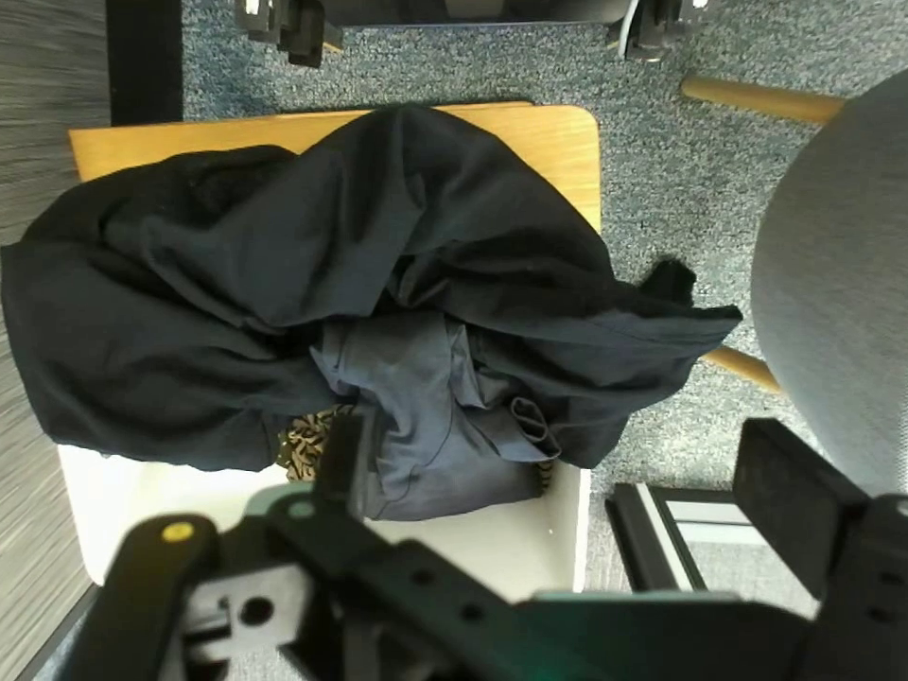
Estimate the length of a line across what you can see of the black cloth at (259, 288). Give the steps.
Actual size: about 35.6 cm
Opposite edges: (2, 291), (632, 286)
Size in the image = sqrt((632 - 2)^2 + (291 - 286)^2) = 630 px
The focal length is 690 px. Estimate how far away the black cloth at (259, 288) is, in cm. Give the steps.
Distance = focal length * actual size / size in the image = 690 * 35.6 / 630 = 39.0 cm
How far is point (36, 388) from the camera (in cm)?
40.8
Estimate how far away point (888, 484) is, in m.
0.508
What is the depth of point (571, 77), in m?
1.222
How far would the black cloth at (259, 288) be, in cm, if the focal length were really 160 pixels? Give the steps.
Distance = focal length * actual size / size in the image = 160 * 35.6 / 630 = 9.0 cm
